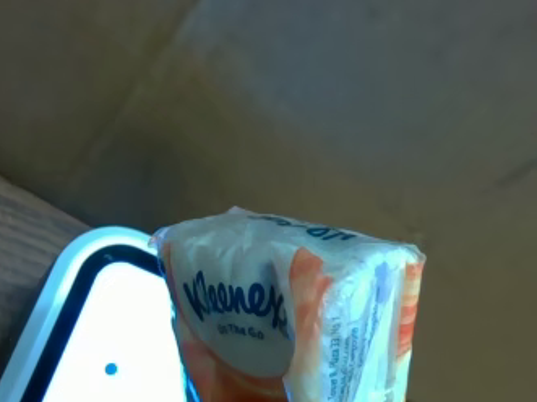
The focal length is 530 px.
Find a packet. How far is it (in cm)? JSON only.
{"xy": [292, 290], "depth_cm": 8.6}
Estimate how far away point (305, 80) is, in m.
0.204
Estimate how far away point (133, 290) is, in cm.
18.6
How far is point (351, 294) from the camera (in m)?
0.089
